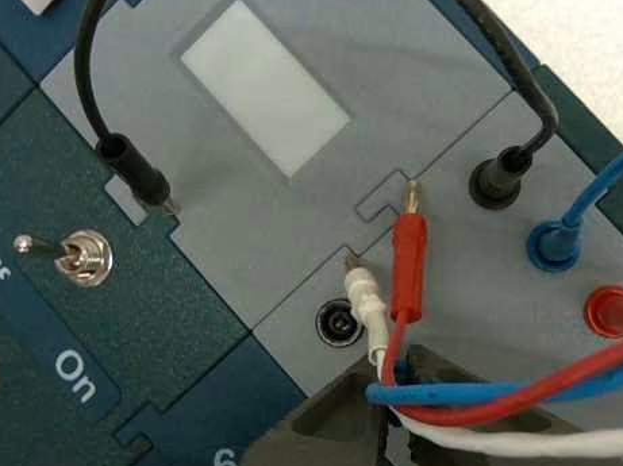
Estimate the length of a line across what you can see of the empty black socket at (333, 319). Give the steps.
True span: about 1.3 cm
Endpoints: (325, 303), (347, 344)
Apparent span = sqrt((347 - 325)^2 + (344 - 303)^2) = 47 px
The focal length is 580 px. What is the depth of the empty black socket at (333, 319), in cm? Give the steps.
Depth = focal length * true span / apparent span = 580 * 1.3 / 47 = 16.0 cm
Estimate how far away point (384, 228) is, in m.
0.152
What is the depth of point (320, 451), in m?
0.082
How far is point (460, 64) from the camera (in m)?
0.148
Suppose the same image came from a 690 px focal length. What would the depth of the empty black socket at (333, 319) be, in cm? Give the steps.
Depth = focal length * true span / apparent span = 690 * 1.3 / 47 = 19.1 cm
